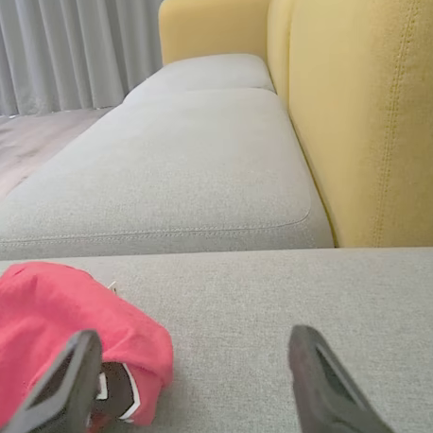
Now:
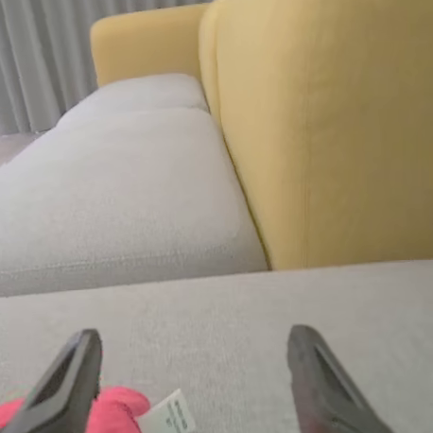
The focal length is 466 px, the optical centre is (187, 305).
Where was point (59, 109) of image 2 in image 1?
[121, 86]
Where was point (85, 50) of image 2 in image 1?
[152, 28]
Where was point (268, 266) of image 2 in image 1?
[335, 243]
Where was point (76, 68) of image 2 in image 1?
[140, 46]
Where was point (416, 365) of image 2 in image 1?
out of view
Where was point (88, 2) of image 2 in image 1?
out of view
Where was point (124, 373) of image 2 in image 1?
[212, 326]
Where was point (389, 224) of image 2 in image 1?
out of view
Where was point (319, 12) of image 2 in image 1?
out of view
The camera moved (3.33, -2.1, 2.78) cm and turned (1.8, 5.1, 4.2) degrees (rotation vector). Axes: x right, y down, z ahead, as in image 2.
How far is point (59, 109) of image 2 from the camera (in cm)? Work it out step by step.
Match in image 1: (121, 86)
Lens distortion: small
With the camera's turn undone = (121, 86) rotated by (-1.8, -5.1, -4.2) degrees = (64, 107)
Shift in x = 64 - 59 = 5 px, too small to triangulate
Depth by eye ≈ 356.6 cm
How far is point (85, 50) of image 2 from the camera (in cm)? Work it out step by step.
Match in image 1: (152, 28)
Lens distortion: small
With the camera's turn undone = (152, 28) rotated by (-1.8, -5.1, -4.2) degrees = (91, 49)
Shift in x = 91 - 85 = 6 px, too small to triangulate
Depth by eye ≈ 339.3 cm
